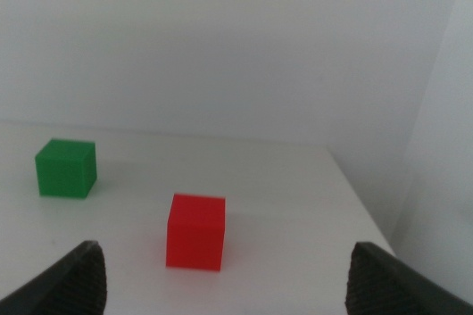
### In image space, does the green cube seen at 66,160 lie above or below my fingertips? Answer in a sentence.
The green cube seen at 66,160 appears above the fingertips in the 2D image.

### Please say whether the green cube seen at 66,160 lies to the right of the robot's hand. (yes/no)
no

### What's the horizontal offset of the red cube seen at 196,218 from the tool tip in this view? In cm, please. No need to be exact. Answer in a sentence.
Measured sideways from the fingers, the position of the red cube seen at 196,218 is 2 cm to the left.

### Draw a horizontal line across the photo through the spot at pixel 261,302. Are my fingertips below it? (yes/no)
No.

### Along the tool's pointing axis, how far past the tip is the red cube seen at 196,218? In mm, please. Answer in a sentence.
Measured along the approach axis, the fingertips are short of the red cube seen at 196,218 by 219 mm.

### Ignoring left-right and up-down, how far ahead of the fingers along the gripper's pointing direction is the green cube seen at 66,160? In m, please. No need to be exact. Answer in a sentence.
Along the tool axis, the green cube seen at 66,160 sits beyond the tool tip by 0.32 m.

